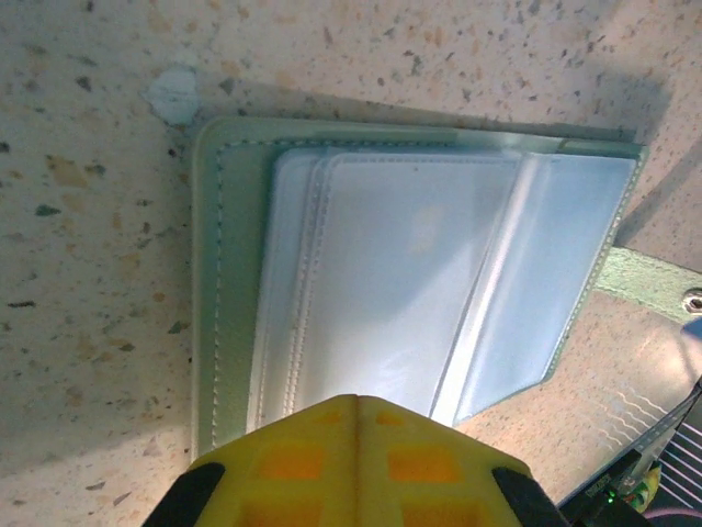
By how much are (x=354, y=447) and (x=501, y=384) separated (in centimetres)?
10.8

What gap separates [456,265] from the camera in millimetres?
108

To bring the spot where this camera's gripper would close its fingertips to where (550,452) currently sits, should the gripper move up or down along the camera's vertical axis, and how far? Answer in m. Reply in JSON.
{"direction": "down", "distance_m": 0.089}

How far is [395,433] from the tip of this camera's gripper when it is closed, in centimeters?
2.1

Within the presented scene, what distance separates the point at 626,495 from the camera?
1.738 feet

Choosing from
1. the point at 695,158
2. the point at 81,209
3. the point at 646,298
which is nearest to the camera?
the point at 81,209

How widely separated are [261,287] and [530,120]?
85 millimetres

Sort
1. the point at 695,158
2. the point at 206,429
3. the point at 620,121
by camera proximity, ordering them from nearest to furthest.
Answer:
the point at 206,429, the point at 620,121, the point at 695,158

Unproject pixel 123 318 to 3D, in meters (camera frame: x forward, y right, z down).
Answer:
(0.073, -0.039, 0.010)

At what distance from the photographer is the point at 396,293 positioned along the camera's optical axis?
0.321 feet

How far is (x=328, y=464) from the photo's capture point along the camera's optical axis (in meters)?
0.07

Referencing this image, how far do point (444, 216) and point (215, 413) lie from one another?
0.06m

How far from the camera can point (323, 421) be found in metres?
0.08

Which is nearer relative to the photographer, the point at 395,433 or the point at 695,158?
the point at 395,433

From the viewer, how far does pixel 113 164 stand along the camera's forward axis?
0.06 metres

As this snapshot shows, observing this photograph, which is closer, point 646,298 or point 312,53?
point 312,53

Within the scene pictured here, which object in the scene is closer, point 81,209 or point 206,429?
point 81,209

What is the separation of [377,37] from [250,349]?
0.206ft

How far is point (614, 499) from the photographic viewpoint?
1.366 feet

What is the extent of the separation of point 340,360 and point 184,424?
0.118ft

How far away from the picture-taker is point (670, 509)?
623 millimetres

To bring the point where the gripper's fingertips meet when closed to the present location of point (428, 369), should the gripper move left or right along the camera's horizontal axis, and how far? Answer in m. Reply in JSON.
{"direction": "right", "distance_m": 0.021}

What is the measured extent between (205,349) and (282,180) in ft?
0.11

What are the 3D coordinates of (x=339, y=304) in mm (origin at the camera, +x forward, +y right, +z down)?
(88, -2, 9)

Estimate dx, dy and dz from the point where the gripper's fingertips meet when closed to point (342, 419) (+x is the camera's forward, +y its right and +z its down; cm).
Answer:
(-1.5, -0.3, -0.6)

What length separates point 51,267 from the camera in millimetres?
63

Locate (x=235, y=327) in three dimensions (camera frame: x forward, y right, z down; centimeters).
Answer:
(7.8, -2.1, 1.2)
